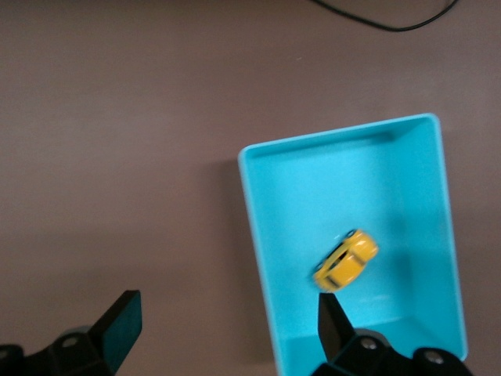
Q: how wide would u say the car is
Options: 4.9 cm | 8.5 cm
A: 4.9 cm
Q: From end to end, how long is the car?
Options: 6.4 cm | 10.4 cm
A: 10.4 cm
